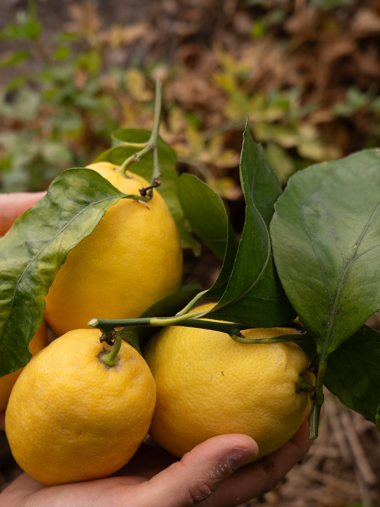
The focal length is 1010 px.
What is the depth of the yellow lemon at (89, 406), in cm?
48.5
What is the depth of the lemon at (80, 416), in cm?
48.5
